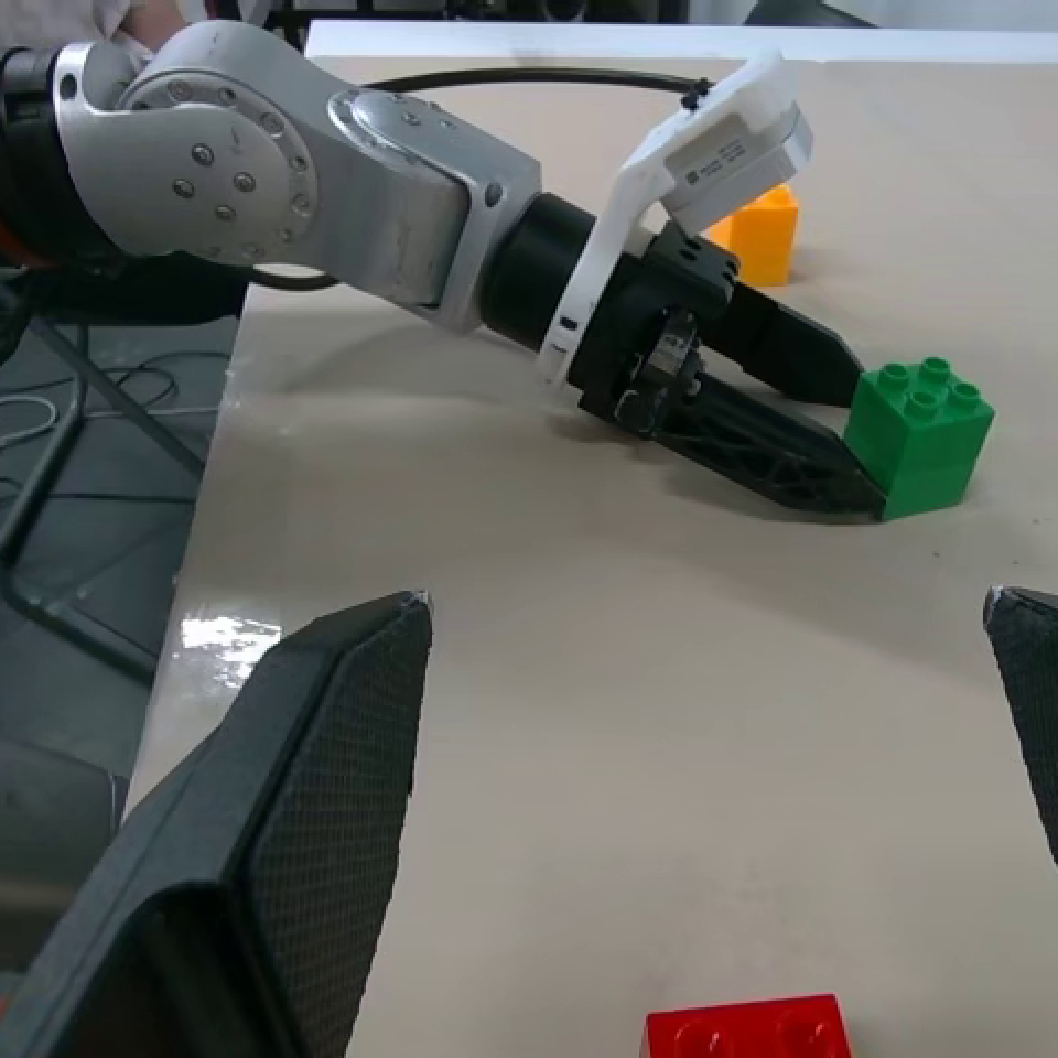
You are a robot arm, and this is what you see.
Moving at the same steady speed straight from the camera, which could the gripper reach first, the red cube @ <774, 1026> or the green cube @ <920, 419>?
the red cube
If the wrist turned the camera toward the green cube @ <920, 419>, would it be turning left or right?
right
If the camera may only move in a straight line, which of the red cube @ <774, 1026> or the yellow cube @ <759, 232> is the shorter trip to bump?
the red cube
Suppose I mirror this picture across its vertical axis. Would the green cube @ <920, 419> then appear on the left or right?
left
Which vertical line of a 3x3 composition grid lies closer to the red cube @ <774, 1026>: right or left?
right
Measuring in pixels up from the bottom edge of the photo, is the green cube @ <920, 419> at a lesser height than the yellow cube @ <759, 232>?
yes
